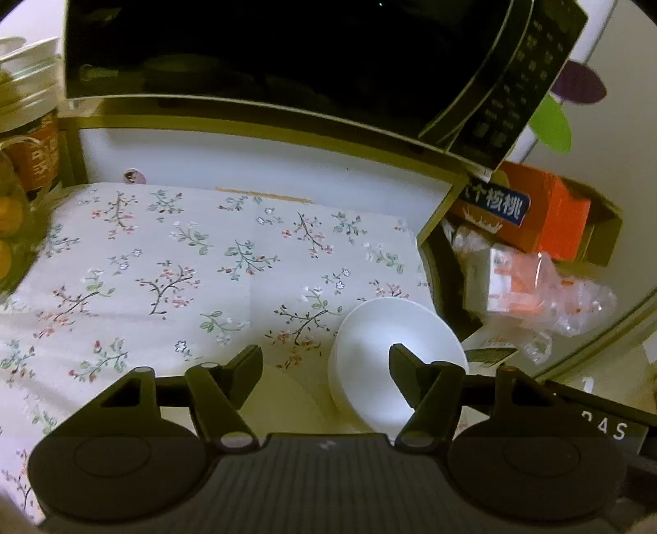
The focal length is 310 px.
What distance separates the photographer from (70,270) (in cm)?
19.9

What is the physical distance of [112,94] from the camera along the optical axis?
0.572 ft

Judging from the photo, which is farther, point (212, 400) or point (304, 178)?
point (304, 178)

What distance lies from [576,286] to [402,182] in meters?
0.301

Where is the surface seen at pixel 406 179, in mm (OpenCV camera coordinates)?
(101, -124, 358)

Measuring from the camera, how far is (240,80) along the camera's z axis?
0.196m

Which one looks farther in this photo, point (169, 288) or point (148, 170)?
point (148, 170)

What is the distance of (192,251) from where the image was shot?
0.853 feet

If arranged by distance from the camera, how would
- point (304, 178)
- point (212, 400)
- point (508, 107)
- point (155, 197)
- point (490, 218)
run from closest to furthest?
point (212, 400) < point (508, 107) < point (155, 197) < point (304, 178) < point (490, 218)

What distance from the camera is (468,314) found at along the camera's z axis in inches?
19.34

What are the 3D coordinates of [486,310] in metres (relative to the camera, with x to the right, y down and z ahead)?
(0.231, 0.046, 0.393)

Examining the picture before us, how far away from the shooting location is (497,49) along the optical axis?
156mm

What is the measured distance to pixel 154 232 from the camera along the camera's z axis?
257 millimetres

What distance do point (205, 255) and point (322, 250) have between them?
4.61 inches

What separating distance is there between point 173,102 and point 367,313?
29.2 cm

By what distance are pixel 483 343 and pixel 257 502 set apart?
586 mm

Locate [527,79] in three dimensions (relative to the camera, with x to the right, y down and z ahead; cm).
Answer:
(19.6, -19.3, 19.9)

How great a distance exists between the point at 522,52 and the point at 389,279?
0.275m

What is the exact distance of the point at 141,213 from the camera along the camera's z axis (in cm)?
26.2

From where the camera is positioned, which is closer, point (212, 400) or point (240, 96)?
point (212, 400)

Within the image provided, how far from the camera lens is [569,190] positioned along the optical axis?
33.0 cm

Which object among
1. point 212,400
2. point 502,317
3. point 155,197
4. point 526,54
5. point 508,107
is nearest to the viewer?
point 212,400

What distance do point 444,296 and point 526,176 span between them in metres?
0.274
